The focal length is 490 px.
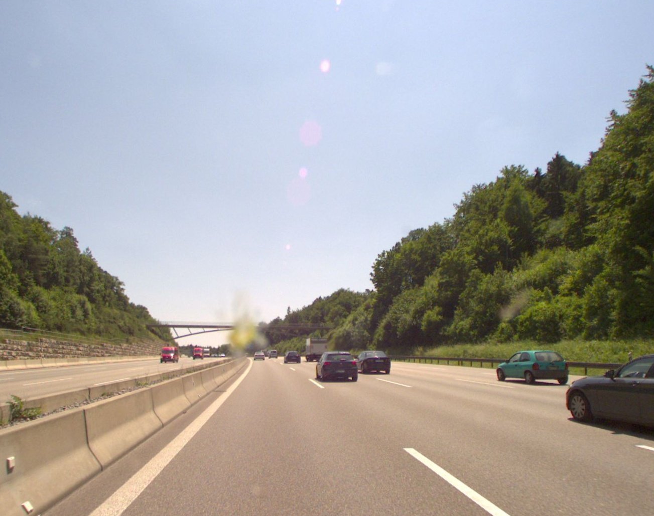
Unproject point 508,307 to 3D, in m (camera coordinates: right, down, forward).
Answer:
(18.98, 5.59, 54.68)

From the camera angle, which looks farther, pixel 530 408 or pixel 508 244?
pixel 508 244

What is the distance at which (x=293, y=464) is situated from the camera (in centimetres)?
607

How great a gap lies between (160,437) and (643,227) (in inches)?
1481

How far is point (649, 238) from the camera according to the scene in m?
35.6

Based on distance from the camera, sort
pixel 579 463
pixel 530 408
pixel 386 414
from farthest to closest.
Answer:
1. pixel 530 408
2. pixel 386 414
3. pixel 579 463

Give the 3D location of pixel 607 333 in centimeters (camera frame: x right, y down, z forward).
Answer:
(1917, 546, 3613)

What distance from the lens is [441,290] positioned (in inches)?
2912

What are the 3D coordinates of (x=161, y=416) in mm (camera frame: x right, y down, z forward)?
(-3366, 3138, 9127)

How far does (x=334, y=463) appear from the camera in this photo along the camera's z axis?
616cm

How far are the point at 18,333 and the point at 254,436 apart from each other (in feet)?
197

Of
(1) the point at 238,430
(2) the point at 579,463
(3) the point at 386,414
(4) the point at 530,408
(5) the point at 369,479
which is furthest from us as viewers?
(4) the point at 530,408

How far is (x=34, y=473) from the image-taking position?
13.6ft

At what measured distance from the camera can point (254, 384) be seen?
2124cm

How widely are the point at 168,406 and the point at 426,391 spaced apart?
9.85 m

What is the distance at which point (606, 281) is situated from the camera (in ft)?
147

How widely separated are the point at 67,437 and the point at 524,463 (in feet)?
18.9

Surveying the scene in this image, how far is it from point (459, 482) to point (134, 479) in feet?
12.3

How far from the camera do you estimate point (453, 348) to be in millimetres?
57323

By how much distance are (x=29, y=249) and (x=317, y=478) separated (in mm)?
85441

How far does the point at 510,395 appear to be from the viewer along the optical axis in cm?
1563

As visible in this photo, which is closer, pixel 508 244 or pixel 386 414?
pixel 386 414

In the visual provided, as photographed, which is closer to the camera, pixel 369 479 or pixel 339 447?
pixel 369 479
